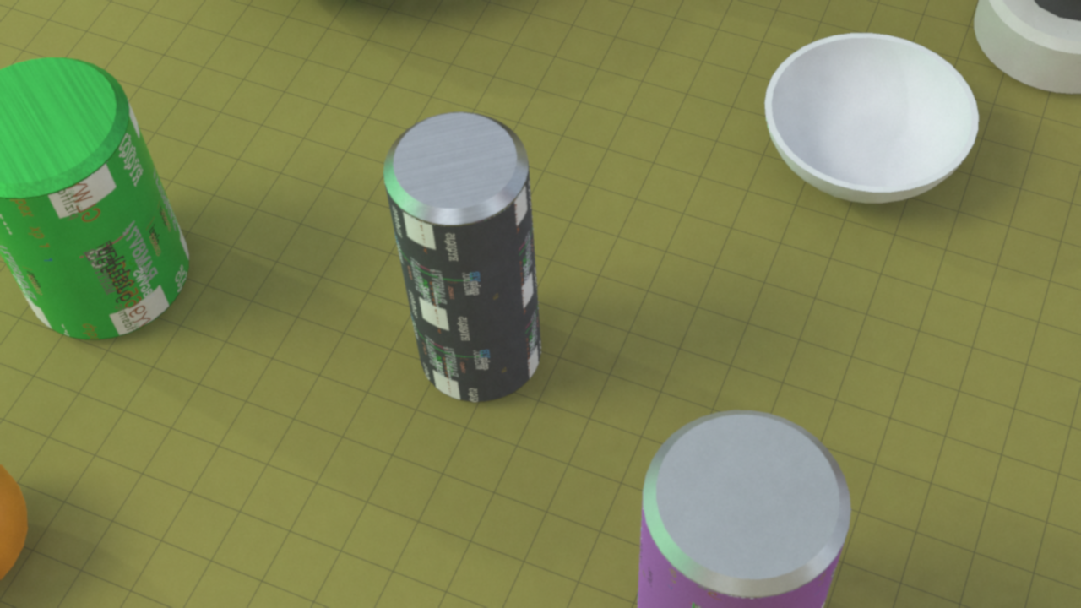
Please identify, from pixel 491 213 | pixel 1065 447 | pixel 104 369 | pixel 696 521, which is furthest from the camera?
pixel 104 369

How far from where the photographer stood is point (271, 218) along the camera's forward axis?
686mm

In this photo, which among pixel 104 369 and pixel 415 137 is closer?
pixel 415 137

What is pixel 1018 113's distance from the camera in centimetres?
70.4

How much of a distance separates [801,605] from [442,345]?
7.55 inches

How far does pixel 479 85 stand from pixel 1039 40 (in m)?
0.270

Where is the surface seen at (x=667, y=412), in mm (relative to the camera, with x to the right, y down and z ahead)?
(54, 46, 619)

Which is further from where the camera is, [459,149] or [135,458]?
[135,458]

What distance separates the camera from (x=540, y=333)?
2.048 feet

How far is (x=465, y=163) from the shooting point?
526mm

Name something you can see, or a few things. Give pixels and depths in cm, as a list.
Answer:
- can (467, 252): 53.1 cm

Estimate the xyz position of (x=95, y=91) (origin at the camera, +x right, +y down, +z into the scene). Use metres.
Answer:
(-0.179, -0.085, 0.585)

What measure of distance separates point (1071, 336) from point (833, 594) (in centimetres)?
16.5

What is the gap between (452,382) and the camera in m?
0.610

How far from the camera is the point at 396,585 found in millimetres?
580

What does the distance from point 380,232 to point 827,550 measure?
11.83 inches

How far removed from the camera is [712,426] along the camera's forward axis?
47.6 centimetres

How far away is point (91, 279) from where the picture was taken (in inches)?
24.01
